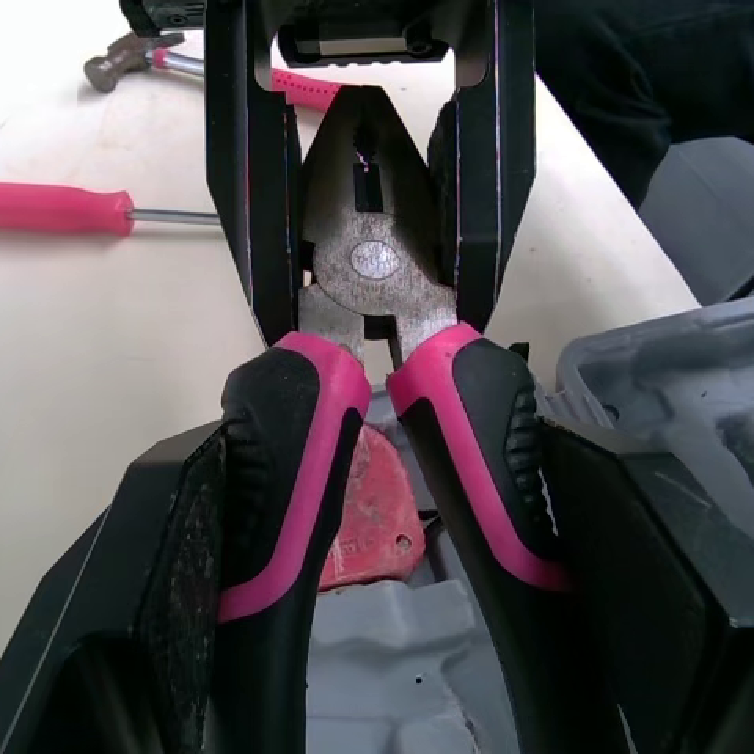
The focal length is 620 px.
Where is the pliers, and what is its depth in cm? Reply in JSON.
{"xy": [369, 258], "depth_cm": 10.7}
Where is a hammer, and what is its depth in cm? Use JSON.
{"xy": [117, 63], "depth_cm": 38.2}
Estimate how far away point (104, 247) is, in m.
0.297
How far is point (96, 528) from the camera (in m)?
0.069
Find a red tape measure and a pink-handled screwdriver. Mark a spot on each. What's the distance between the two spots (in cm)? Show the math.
Red tape measure: at (366, 528), depth: about 18.7 cm
Pink-handled screwdriver: at (44, 206), depth: about 30.3 cm
Difference across the image: about 20.1 cm
Depth difference = 30.3 - 18.7 = 11.6 cm
Distance = sqrt(difference across the image^2 + depth difference^2) = sqrt(20.1^2 + 11.6^2) = 23.2 cm
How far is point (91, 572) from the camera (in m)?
0.061
